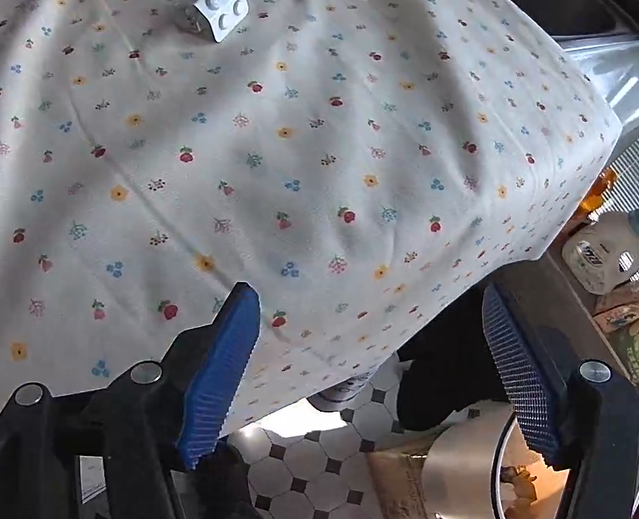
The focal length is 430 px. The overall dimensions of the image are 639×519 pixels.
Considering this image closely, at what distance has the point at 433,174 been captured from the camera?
0.698 ft

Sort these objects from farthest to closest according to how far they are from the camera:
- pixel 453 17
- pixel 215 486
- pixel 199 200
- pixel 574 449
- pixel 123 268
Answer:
pixel 215 486, pixel 453 17, pixel 199 200, pixel 123 268, pixel 574 449

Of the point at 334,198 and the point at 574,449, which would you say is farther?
the point at 334,198

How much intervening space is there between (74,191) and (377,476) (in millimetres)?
991

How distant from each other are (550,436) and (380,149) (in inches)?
6.82

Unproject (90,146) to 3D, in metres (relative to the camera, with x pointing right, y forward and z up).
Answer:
(-0.112, 0.183, 0.049)

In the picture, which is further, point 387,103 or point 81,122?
point 387,103

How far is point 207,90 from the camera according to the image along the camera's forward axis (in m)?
0.207

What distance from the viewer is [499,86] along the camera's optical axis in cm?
25.3

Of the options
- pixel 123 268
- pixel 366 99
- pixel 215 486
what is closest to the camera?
pixel 123 268

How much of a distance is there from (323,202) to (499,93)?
0.495 ft

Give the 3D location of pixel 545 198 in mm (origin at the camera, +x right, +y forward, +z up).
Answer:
(153, 263, 37)

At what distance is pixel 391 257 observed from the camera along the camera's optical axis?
19.7 centimetres

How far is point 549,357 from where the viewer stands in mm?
82

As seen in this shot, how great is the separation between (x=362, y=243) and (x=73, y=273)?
12.5 centimetres

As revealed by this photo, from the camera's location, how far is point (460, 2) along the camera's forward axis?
284mm

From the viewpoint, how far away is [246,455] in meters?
0.961

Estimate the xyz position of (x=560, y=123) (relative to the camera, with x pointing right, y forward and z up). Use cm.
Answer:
(16.9, 25.7, 9.0)

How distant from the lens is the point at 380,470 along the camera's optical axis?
0.925 meters

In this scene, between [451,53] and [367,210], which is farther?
[451,53]

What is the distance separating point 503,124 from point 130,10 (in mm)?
252

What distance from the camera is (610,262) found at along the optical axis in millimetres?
794

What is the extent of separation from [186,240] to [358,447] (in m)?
0.984
